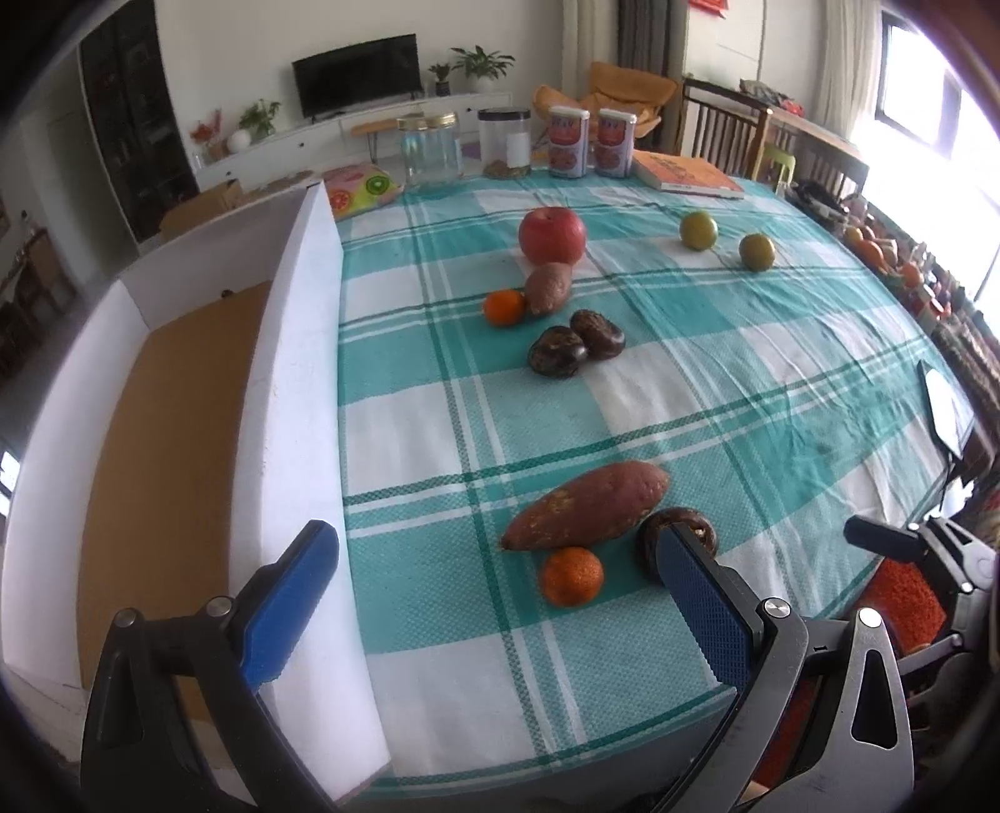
Give the smaller sweet potato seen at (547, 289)'s coordinates in the camera frame, in mm, with axes x forward, y left, z up.
(297, -41, 100)
I need the 3D location of the orange book in the camera's coordinate frame (x forward, y left, z up). What is it in mm?
(521, -297, 413)
Suppose the camera sits at the origin with axes x forward, y left, z up. Where, in mm, is the red apple?
(329, -51, 165)
